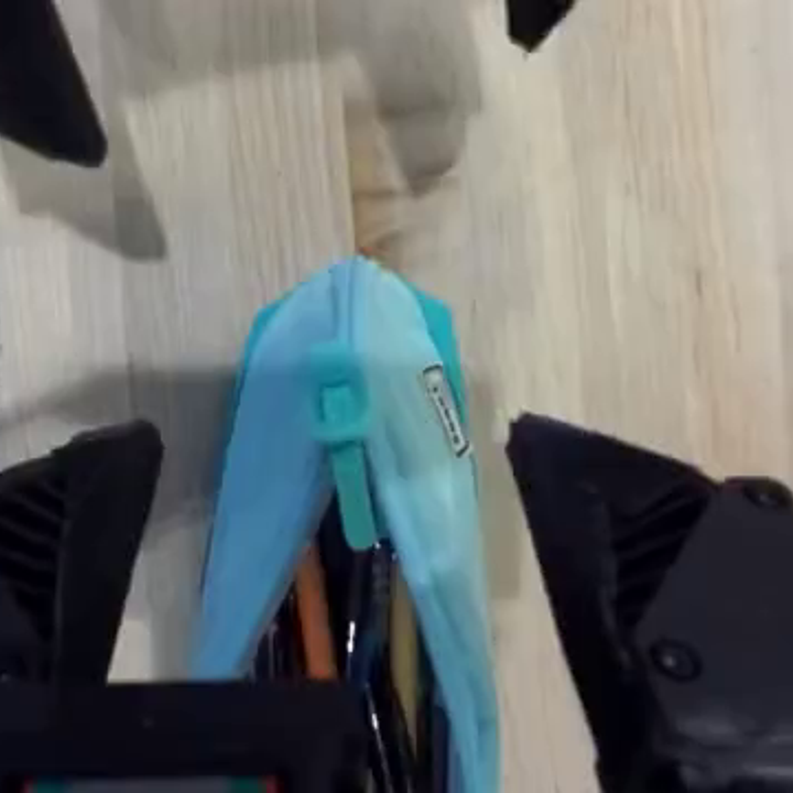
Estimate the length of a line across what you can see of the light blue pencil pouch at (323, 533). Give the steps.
Actual span ≈ 9.3 cm
Endpoints: (209, 544), (477, 519)
Apparent span = √((477 - 209)² + (544 - 519)²) = 269 px
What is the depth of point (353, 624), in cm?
27.9
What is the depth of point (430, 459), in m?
0.262
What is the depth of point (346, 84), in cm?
31.7
